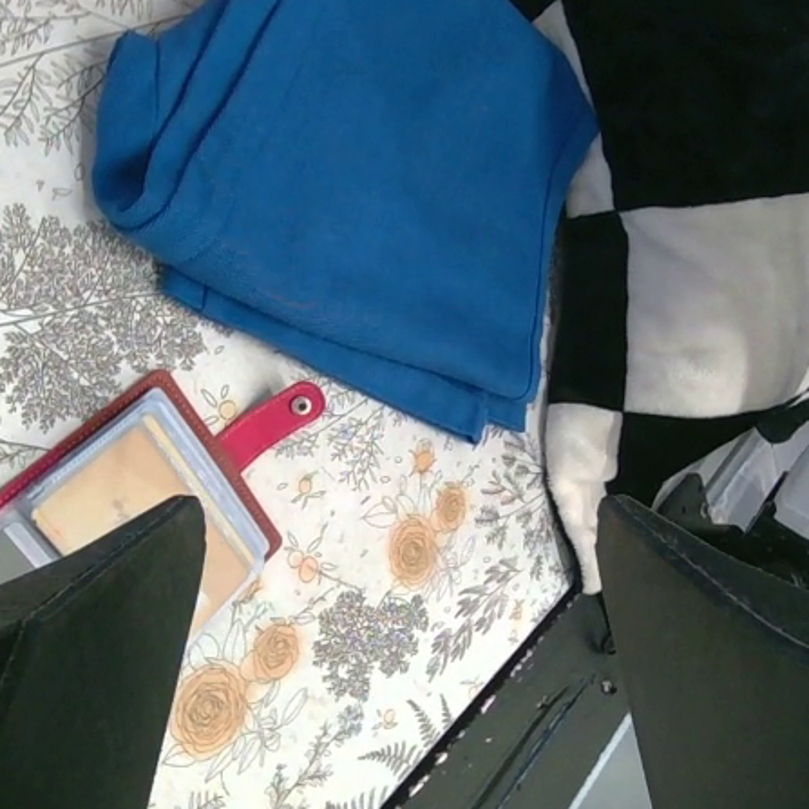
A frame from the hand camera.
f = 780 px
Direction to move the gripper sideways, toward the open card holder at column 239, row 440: left.
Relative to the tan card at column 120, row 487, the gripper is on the right.
